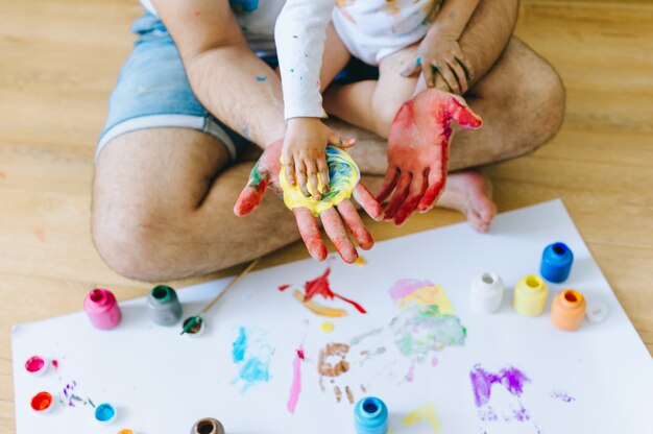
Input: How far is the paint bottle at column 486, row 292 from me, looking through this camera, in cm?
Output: approximately 139.4 centimeters
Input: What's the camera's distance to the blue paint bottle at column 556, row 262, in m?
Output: approximately 1.419 meters
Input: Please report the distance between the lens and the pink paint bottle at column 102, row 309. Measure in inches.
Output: approximately 55.6 inches
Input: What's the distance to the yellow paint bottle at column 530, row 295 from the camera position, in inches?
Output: approximately 54.8 inches
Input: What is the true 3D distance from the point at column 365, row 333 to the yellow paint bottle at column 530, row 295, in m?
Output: approximately 0.198 meters
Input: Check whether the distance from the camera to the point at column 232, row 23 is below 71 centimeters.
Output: no
